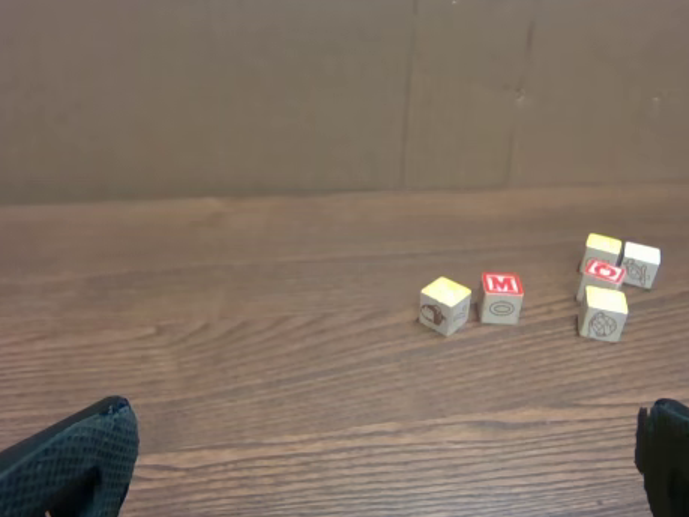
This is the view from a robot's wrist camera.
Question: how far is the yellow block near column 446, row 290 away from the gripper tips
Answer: About 29.4 centimetres.

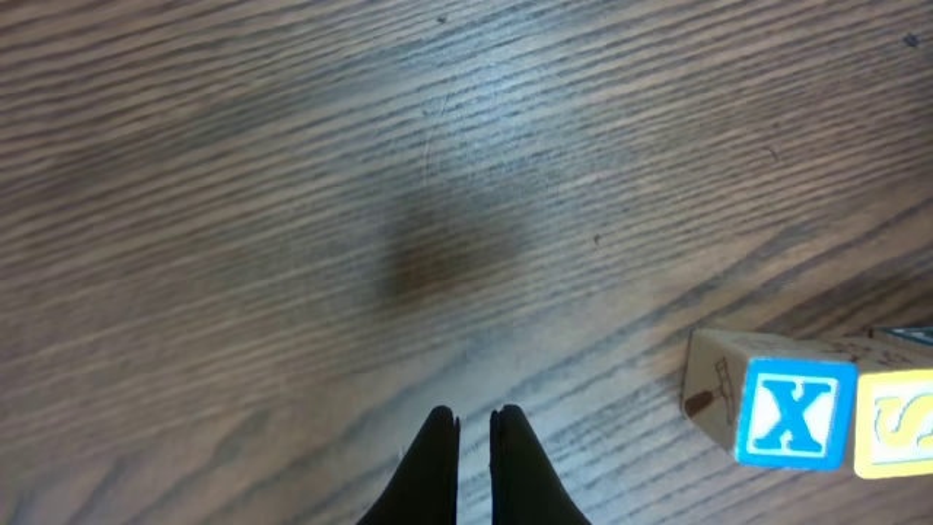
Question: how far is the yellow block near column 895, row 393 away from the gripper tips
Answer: About 11.8 centimetres.

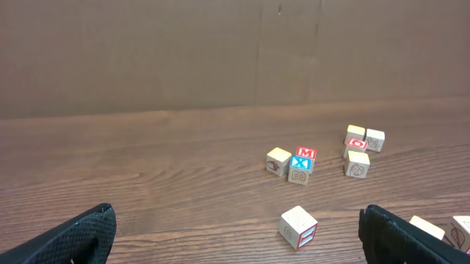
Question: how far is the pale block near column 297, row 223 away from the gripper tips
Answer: About 19.9 centimetres.

